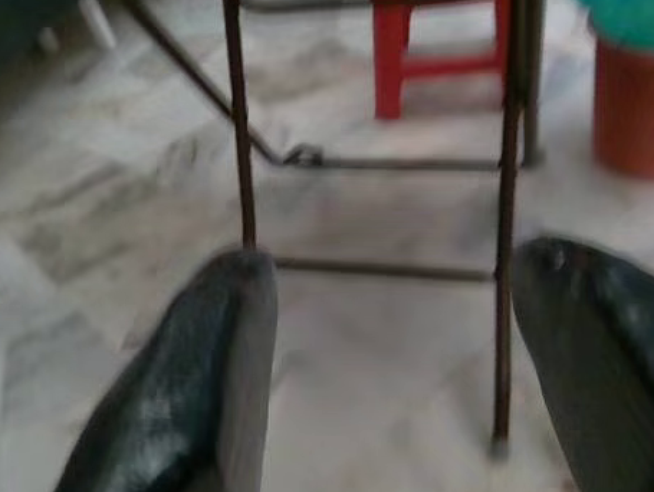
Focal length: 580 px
The estimated depth of pixel x=533, y=430 from the camera is 31.2 inches.
Pixel x=452, y=466 and pixel x=533, y=430 are 4.9 inches apart.
The depth of pixel x=246, y=124 is 32.7 inches.
The direct distance between pixel x=109, y=330 and pixel x=641, y=274 works out to 42.6 inches.
The distance from the camera to pixel x=10, y=356 exceeds that to pixel x=434, y=399 by 8.5 inches.
In the real scene, pixel x=434, y=399 and pixel x=10, y=356 are separated by 30.3 inches, point to point.
